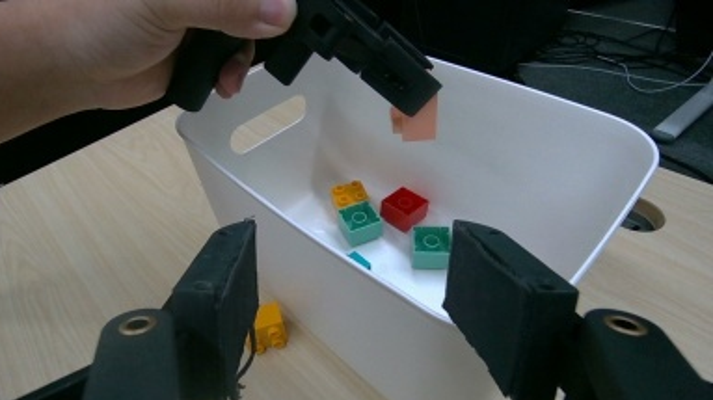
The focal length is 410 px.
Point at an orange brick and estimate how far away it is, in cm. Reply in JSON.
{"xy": [349, 194], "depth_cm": 38.8}
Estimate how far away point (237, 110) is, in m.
0.319
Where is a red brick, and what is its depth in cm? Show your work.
Position in the image: (404, 207)
Edge pixels: (389, 223), (418, 194)
Apparent size = sqrt((418 - 389)^2 + (223 - 194)^2) = 41 px
True size: about 3.8 cm
Depth = focal length * true size / apparent size = 410 * 3.8 / 41 = 38.0 cm
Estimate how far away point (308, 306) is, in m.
0.266
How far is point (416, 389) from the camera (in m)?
0.219
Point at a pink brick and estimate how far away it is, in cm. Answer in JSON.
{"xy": [417, 120], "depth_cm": 23.3}
